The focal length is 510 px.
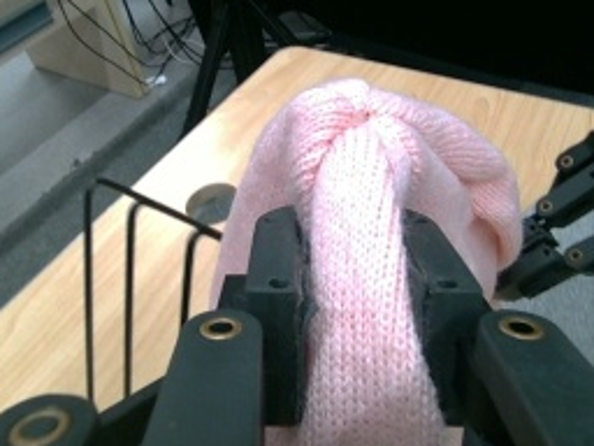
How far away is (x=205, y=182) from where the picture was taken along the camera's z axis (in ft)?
1.500

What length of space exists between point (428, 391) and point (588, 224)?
0.354 metres

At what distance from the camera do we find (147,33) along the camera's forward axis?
6.290 ft

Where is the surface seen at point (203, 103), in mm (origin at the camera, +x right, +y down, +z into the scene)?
(-270, -343, 1441)

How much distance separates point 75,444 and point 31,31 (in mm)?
1478

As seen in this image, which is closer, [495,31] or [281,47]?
[495,31]

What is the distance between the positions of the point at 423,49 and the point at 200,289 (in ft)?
4.013

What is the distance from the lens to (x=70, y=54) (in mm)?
1654

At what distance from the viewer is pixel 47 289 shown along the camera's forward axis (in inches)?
15.74

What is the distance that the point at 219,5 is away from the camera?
1371 mm

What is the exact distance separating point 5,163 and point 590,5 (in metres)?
1.573

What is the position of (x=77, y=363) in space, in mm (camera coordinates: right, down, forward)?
(-155, 99, 352)

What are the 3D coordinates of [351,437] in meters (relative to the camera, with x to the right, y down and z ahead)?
(0.008, 0.032, 0.076)

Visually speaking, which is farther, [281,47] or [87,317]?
[281,47]

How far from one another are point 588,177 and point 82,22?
1.514 m

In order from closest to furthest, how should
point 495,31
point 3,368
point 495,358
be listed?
point 495,358
point 3,368
point 495,31

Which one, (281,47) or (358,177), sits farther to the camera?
(281,47)

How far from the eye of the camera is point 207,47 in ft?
4.647

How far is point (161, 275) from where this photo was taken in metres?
0.394

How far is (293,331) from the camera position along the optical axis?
0.077 metres

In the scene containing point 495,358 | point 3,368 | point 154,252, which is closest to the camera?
point 495,358

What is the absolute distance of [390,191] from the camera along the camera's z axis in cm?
9.5

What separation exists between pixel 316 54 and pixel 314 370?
21.32 inches
